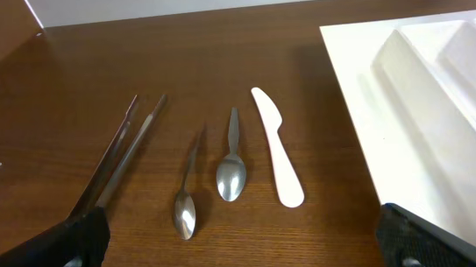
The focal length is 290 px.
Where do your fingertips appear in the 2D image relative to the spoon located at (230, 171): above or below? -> Below
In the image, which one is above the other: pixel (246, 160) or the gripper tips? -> Pixel (246, 160)
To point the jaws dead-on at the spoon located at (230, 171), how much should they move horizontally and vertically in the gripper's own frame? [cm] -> Left: 1.3 cm and down: 9.0 cm
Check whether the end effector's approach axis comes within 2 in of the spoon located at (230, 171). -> No
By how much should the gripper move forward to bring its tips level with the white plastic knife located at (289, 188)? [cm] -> Approx. 13.7 cm
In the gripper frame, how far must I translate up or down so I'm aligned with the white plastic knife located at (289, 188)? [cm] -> Down: 10.0 cm
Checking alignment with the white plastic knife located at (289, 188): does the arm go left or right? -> Right
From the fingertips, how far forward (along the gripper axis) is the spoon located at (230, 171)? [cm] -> Approx. 15.1 cm
